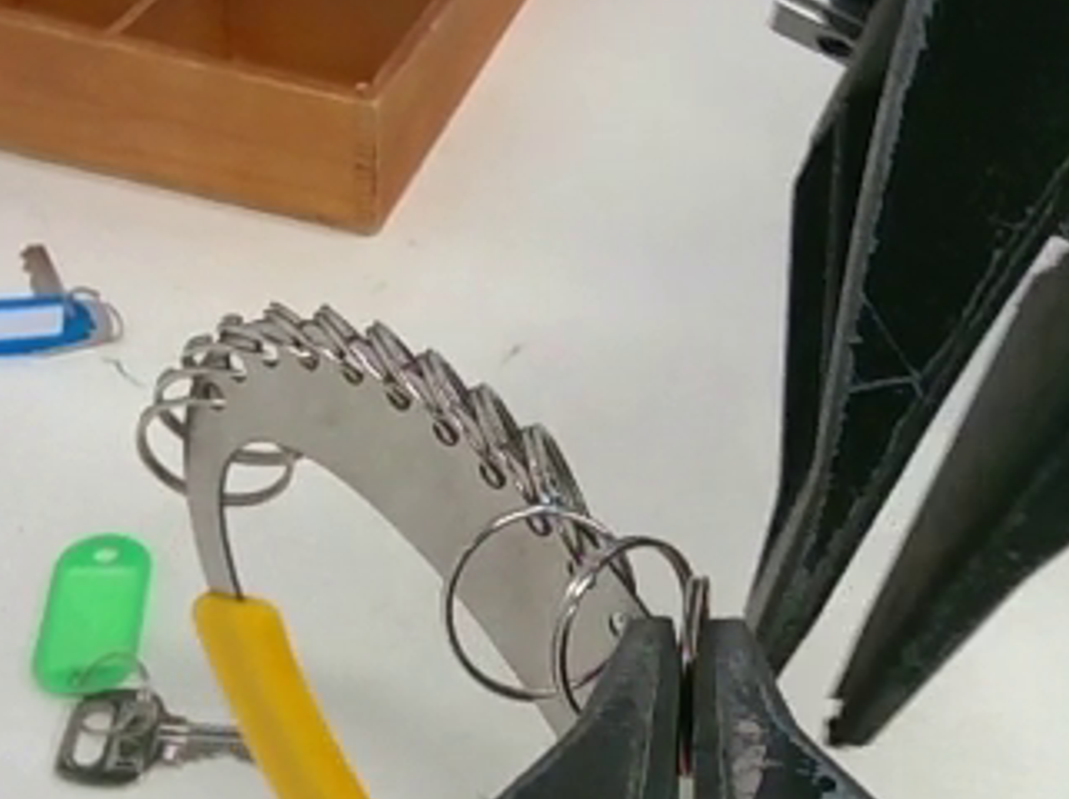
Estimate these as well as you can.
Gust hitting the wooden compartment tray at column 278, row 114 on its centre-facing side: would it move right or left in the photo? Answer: Left
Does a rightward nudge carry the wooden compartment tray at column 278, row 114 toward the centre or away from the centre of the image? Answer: Toward the centre
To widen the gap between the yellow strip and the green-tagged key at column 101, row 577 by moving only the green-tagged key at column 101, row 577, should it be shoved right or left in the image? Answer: Left
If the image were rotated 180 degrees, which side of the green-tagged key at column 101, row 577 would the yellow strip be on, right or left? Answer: Left
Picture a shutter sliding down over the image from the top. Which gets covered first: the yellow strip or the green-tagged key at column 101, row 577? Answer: The green-tagged key
